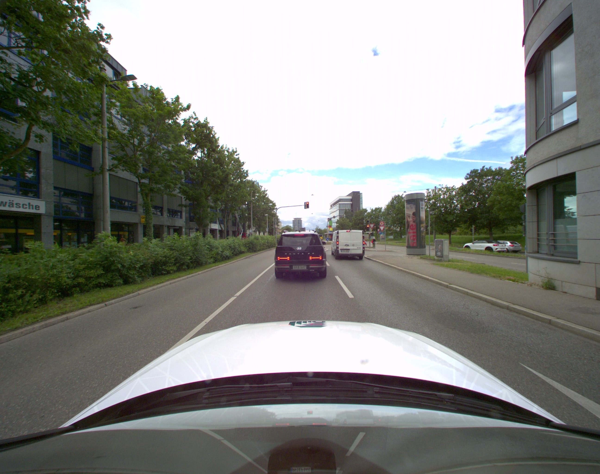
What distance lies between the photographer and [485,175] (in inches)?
1391

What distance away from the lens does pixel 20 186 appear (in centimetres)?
1228

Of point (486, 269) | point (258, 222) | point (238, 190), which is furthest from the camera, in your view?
point (258, 222)

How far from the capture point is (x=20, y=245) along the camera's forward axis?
559 inches

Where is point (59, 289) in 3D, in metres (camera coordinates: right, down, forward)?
(-5.68, 1.23, 5.21)

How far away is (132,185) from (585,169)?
26.6m

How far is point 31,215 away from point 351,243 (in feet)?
62.7

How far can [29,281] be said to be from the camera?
4.75 m

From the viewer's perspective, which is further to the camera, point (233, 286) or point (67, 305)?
point (233, 286)

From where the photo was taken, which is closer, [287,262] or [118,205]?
[287,262]

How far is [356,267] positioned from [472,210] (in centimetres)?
3850

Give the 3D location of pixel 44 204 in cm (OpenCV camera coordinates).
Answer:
(-1520, -181, 1313)

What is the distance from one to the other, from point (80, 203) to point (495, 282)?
24.0m

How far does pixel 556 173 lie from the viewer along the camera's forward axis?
5.45 metres

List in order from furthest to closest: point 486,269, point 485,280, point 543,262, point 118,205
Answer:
point 118,205, point 486,269, point 485,280, point 543,262

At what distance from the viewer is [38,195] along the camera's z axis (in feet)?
42.9

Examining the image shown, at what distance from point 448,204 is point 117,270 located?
1681 inches

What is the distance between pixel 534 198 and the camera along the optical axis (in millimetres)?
6964

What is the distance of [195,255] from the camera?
443 inches

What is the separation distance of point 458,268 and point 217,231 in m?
37.2

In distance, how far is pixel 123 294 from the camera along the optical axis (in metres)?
6.15

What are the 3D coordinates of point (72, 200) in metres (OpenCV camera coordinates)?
(-16.08, -2.39, 15.58)

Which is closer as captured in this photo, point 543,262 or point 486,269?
point 543,262
